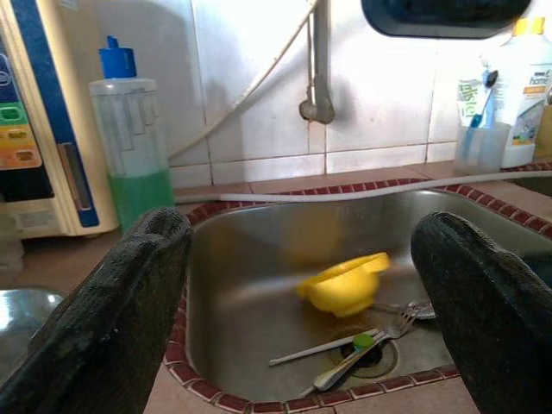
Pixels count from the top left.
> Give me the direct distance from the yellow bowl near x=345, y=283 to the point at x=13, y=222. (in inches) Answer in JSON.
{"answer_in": 13.9}
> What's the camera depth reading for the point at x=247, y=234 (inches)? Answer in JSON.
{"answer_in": 18.9}
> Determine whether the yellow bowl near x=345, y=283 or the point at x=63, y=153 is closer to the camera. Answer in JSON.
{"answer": "point at x=63, y=153"}
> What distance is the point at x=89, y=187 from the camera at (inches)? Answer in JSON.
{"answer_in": 13.3}
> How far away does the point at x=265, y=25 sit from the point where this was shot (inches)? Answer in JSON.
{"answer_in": 18.9}
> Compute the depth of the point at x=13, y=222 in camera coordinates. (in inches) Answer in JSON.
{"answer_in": 12.9}
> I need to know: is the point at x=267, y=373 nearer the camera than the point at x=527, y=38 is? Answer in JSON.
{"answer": true}
